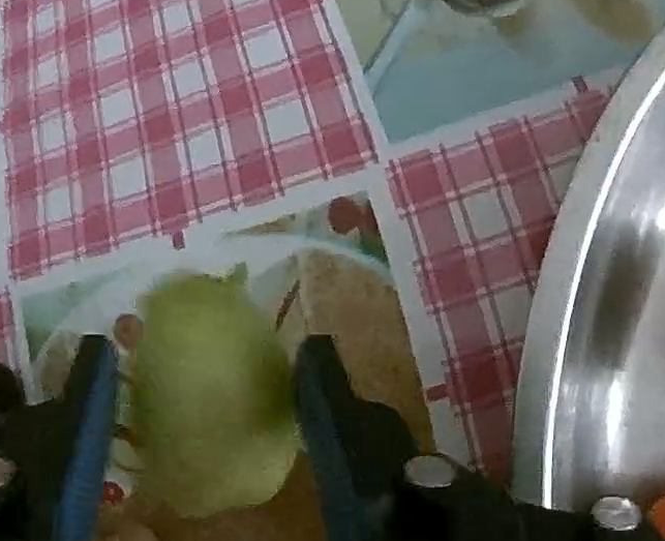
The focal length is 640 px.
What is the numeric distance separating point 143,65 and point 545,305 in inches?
5.76

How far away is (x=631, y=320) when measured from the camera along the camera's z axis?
0.473 ft

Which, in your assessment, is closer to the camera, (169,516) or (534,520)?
(534,520)

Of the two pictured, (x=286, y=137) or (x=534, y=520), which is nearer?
(x=534, y=520)

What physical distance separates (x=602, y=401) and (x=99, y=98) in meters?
0.17

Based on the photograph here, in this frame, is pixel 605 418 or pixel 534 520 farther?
pixel 605 418

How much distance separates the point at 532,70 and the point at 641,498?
0.12 meters

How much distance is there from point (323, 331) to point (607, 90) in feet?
0.34

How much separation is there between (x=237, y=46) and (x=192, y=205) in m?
0.05

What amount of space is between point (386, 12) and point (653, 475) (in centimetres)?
14.8

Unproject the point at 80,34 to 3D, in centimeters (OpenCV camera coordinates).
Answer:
(-8.9, -8.4, 20.2)

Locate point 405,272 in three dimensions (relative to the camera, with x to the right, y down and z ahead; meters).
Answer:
(0.019, 0.001, 0.163)

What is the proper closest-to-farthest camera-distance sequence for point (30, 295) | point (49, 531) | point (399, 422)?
point (49, 531), point (399, 422), point (30, 295)

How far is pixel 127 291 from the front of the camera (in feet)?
0.59

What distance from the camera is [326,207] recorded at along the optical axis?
0.17 m

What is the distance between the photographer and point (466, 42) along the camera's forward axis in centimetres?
17.2

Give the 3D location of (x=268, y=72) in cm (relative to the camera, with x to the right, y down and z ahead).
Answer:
(-1.8, -5.9, 18.4)

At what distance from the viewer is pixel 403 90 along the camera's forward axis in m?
0.17

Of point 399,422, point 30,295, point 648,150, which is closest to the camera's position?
point 399,422

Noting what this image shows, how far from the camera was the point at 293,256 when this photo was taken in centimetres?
17.0

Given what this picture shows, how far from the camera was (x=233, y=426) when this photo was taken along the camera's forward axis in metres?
0.11

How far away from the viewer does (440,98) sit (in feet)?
0.56

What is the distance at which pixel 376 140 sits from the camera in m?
0.17
